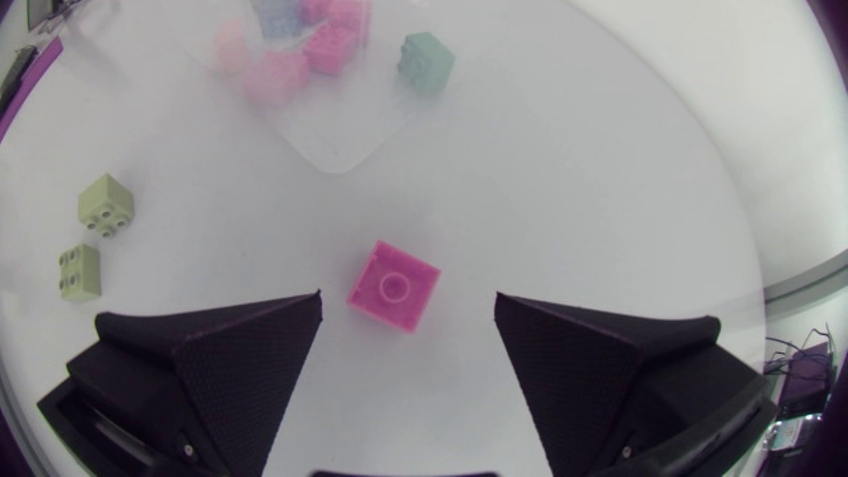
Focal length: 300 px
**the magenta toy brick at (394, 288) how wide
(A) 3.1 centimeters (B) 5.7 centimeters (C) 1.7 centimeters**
(A) 3.1 centimeters

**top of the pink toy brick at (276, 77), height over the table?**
2.3 centimeters

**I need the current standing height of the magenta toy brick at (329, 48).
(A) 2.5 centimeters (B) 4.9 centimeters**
(A) 2.5 centimeters

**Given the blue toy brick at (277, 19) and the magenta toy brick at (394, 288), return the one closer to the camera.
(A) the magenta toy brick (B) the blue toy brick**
(A) the magenta toy brick

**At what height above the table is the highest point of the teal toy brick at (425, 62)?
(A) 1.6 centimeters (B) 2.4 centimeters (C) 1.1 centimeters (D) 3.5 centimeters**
(D) 3.5 centimeters

